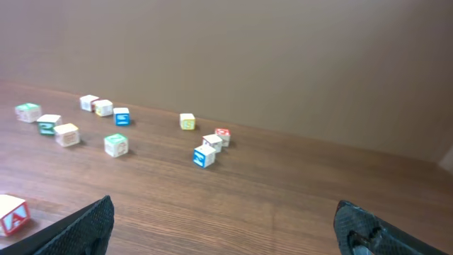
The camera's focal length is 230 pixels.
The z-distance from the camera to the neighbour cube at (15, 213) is 26.0 centimetres.
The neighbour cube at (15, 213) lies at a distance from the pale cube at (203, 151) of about 26.9 centimetres.
